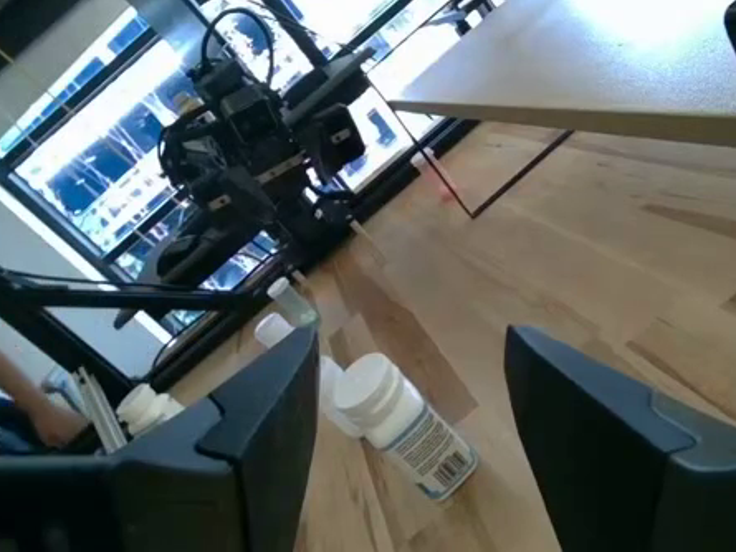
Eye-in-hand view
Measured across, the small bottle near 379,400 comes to 0.035m.
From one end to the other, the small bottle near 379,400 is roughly 0.090m.
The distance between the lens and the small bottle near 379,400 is 0.282m.
